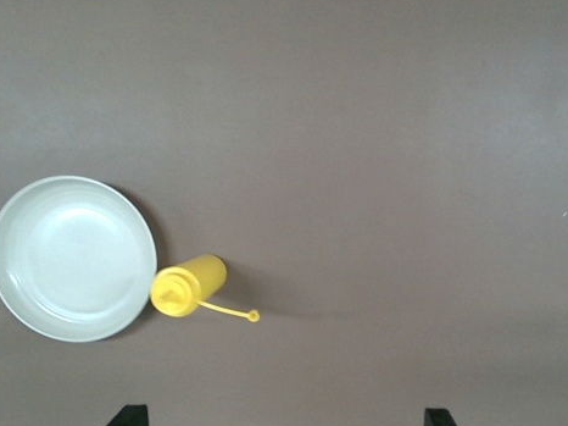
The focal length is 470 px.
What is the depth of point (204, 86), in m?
0.562
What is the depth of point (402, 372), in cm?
59.8
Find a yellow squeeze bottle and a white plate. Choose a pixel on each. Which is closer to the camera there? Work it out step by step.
Yellow squeeze bottle: pixel (181, 287), depth ≈ 43.4 cm
White plate: pixel (70, 248), depth ≈ 57.4 cm
Compare the depths: 43.4 < 57.4
Answer: yellow squeeze bottle
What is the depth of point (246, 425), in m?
0.603
